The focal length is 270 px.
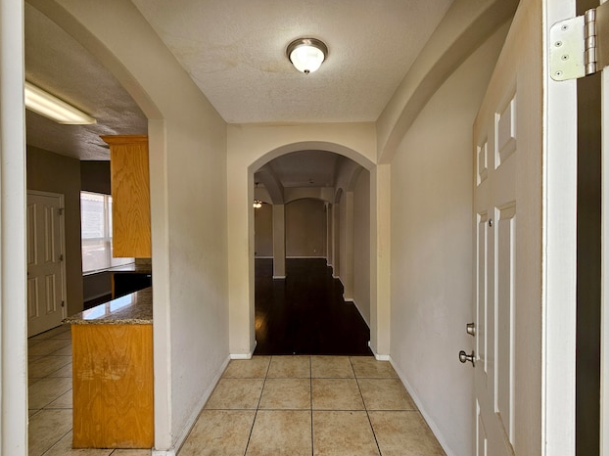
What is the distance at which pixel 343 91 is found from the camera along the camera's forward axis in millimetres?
2235

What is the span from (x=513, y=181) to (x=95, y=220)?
6.85 metres

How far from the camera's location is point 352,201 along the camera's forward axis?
552 cm

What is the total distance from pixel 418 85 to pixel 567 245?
63.5 inches

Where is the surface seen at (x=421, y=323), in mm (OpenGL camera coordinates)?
(911, -742, -2107)

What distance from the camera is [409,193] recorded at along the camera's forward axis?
233 cm

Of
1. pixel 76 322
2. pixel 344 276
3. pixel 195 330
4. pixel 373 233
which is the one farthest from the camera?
pixel 344 276

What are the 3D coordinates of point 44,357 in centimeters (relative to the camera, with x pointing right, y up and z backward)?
(-299, -149, -317)

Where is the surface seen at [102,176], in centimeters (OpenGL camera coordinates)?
(-389, 99, -529)

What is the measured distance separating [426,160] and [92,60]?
7.69 ft

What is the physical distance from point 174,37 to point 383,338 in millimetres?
3141

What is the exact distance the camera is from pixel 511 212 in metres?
0.73

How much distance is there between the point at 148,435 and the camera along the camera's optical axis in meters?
1.80

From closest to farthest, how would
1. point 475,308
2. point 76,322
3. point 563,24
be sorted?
point 563,24 → point 475,308 → point 76,322

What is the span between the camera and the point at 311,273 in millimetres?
8794

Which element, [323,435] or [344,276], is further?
[344,276]

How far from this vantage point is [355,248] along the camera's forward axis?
5.27 meters

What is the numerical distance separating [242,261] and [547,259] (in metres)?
2.74

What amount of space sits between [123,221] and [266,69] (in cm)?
143

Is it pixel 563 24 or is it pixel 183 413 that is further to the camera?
pixel 183 413

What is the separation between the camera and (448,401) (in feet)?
5.56

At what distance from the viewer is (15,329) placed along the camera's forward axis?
1.48 feet
